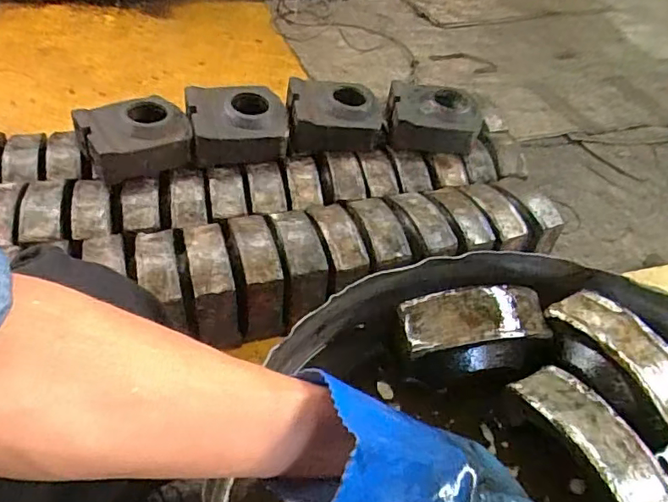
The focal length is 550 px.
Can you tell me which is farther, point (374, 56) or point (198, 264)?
point (374, 56)

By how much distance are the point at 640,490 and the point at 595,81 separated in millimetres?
1745

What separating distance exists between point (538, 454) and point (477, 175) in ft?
2.339

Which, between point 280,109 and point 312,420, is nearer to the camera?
point 312,420

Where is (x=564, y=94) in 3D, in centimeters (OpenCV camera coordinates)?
(74.9, -50.8, 178.4)

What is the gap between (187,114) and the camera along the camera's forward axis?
1058 mm

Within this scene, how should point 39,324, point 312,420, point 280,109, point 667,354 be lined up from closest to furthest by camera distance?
point 39,324, point 312,420, point 667,354, point 280,109

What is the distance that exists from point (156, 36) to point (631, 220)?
1579mm

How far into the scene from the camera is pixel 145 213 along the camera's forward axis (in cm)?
98.8

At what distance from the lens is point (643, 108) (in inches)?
70.58

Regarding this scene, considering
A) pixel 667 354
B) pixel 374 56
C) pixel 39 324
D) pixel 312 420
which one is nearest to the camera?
pixel 39 324

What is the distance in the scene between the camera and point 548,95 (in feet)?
5.848

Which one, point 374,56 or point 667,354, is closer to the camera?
point 667,354

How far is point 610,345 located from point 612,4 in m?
2.429

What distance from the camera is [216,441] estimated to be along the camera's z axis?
0.309 m

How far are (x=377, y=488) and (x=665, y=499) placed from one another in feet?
0.925

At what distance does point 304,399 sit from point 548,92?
172.7cm

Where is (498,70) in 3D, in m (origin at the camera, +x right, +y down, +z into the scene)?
(0.568, -0.622, 1.896)

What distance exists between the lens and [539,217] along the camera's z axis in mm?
1044

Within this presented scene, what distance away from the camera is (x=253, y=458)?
324mm

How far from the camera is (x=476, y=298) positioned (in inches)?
21.58

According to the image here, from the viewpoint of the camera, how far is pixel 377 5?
7.175 feet

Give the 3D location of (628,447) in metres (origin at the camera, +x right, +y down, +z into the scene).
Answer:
(0.248, 0.165, 0.462)
